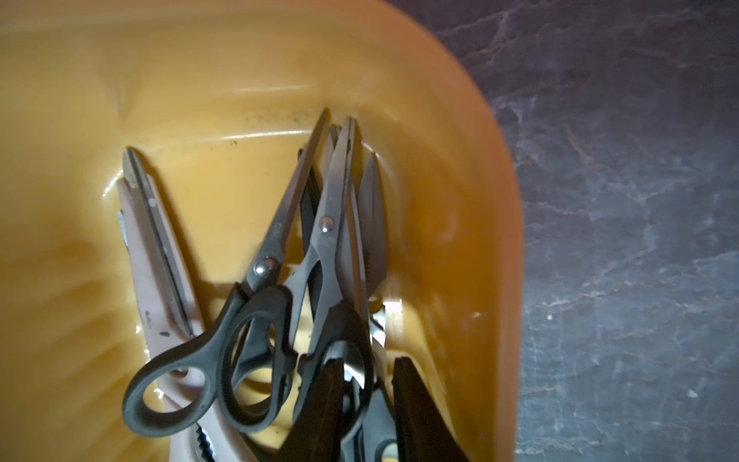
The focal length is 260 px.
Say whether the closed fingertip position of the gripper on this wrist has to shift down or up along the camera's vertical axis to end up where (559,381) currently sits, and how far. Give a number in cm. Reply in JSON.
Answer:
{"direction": "down", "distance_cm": 2.6}

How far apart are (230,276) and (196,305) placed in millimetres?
19

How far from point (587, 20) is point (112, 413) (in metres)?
0.258

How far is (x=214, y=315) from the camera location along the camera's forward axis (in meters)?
0.130

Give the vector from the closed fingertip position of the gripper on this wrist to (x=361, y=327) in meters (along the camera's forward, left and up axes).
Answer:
(0.005, 0.002, 0.015)

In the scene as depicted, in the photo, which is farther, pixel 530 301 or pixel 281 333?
pixel 530 301

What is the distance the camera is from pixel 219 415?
12.1cm

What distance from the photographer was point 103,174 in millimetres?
111

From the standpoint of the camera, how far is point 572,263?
0.405 ft

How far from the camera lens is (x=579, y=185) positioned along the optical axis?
11.6 cm

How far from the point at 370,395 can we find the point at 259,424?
4.8cm

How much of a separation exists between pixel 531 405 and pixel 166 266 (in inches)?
7.78

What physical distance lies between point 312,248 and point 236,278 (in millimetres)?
51

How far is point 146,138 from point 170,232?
0.038 meters

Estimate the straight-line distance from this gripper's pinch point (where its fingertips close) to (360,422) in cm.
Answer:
1.8

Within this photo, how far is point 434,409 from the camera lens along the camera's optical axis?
0.069 metres

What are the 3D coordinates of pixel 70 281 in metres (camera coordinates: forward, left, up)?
(0.107, 0.123, -0.021)

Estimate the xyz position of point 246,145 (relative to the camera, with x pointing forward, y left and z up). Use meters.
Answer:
(0.112, 0.051, 0.033)

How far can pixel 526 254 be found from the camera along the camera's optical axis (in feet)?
0.401

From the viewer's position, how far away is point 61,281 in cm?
10.5

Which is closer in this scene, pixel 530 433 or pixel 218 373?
pixel 218 373

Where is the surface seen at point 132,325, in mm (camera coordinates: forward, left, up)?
(129, 115, -45)

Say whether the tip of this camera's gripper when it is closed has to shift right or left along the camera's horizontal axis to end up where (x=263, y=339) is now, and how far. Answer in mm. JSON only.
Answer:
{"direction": "left", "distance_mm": 44}

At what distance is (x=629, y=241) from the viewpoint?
0.121 metres
